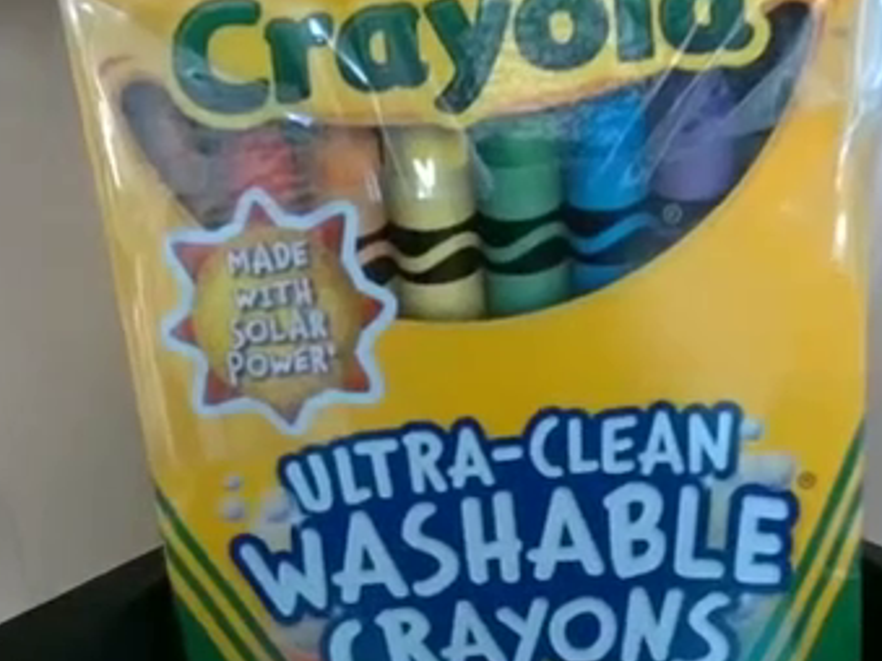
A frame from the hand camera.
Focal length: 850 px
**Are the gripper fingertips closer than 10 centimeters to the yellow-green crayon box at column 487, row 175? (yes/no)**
yes

